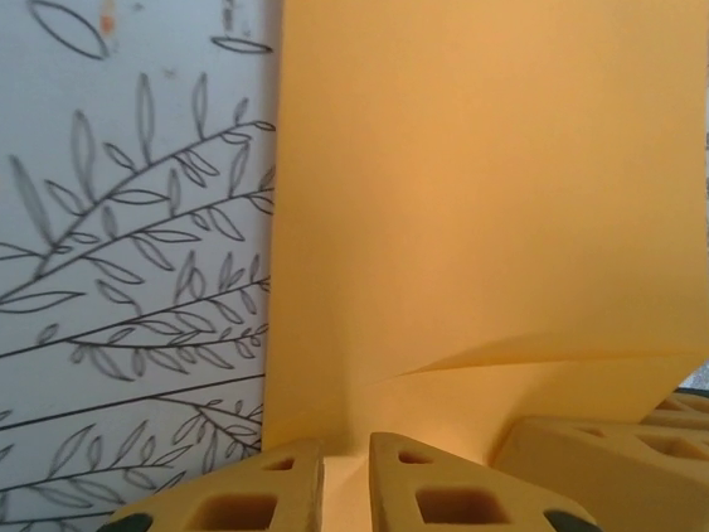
Which is nearer to the camera, would you say: point (578, 39) or point (471, 498)?

Point (471, 498)

What's the as-the-crow-flies distance from the paper at (493, 199) to point (348, 410) (centimeters)?

Around 4.9 centimeters

what is distance of the paper at (493, 199) to the camera
[centimeters]

Around 9.9 centimeters

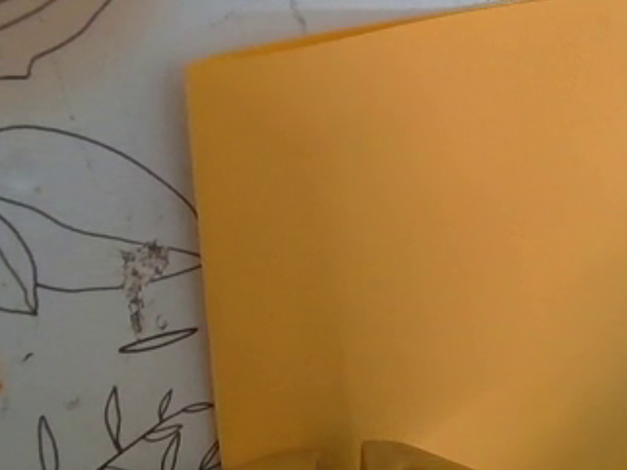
Which is nearer to the camera, would you say: the paper at (490, 220) or point (208, 142)?

Point (208, 142)

What's the as-the-crow-flies distance from point (208, 142) to point (132, 261) (centimeters)?

Around 1.3 centimeters

what is distance of point (276, 391) to the camera
[centimeters]

Around 8.7 centimeters

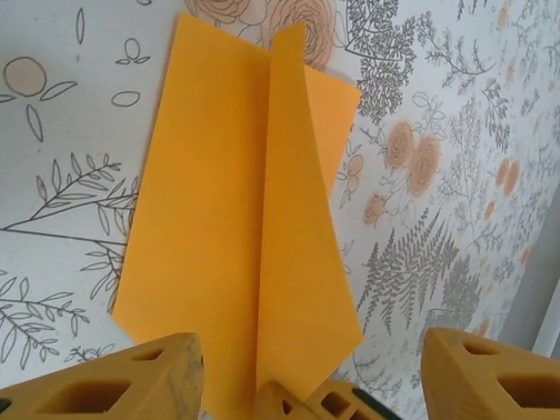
Which is nearer to the camera, would you say: point (62, 268) or the yellow block at (297, 339)?

Point (62, 268)

What's the as-the-crow-flies distance from point (171, 96) to the yellow block at (297, 339) (centimeters)?

Around 9.5 centimeters

what is distance of point (257, 360) to the camera
[centimeters]

Around 19.5 centimeters

